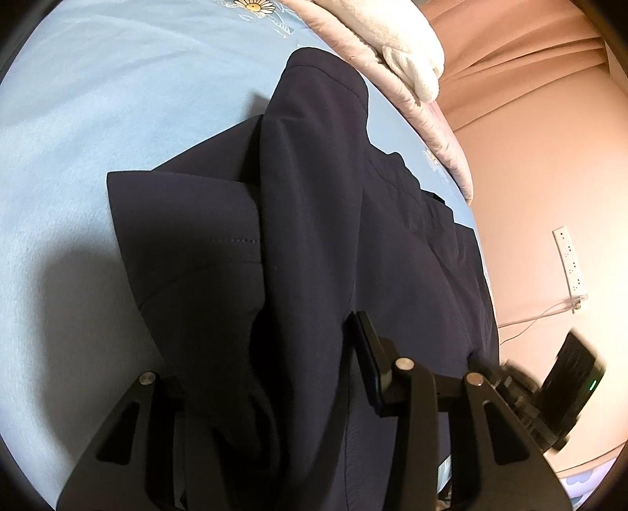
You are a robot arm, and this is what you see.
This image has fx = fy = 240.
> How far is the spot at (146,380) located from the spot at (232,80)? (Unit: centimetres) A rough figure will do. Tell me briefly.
About 20 centimeters apart.
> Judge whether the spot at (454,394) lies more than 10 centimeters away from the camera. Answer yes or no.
No
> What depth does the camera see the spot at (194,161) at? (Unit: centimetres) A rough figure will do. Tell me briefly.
11 centimeters from the camera.
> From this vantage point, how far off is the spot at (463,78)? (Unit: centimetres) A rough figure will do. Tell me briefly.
93 centimeters or so.
